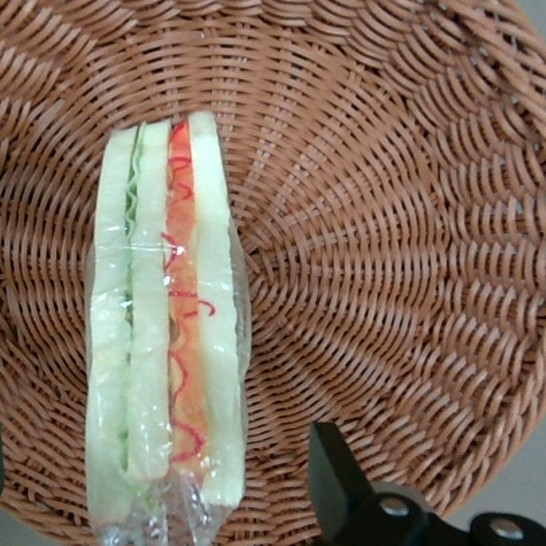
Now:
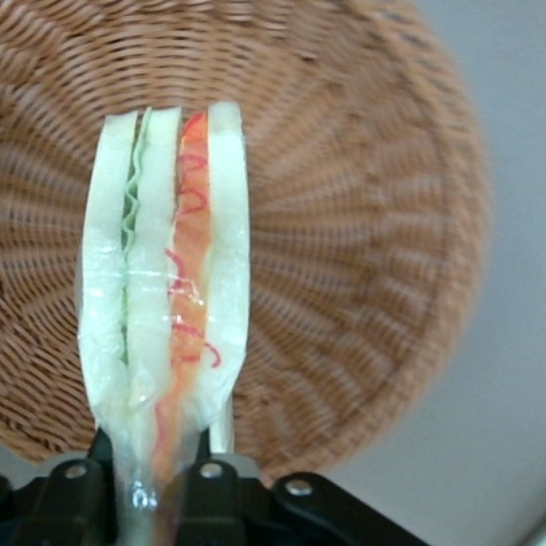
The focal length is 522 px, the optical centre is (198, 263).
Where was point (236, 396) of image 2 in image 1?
[283, 450]
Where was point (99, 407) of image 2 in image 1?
moved
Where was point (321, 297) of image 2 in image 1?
[384, 338]
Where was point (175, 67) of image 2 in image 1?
[217, 80]
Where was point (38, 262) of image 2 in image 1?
[58, 303]
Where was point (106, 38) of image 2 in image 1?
[141, 47]
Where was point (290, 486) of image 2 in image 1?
on the gripper
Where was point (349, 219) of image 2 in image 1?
[417, 250]
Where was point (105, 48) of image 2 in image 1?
[139, 59]
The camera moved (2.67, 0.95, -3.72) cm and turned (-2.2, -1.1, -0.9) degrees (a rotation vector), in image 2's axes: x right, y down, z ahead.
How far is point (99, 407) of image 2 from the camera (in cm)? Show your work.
Same point in image 1: it moved, so can't triangulate
Depth ≈ 13.2 cm
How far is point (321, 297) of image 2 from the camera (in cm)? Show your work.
Same point in image 1: (384, 338)
Lens distortion: small
With the camera's turn undone = (384, 338) rotated by (2.2, 1.1, 0.9) degrees = (393, 321)
Parallax in x = 393 − 321 = 72 px
Pixels from centre = 393 − 198 = 195 px
Depth = (focal length × move right − pixels from centre × move ahead) / parallax = (522 × 2.67 − 195 × (-3.72)) / 72 = (1393.74 − (-725.4)) / 72 = 2119.14 / 72 = 29.4 cm
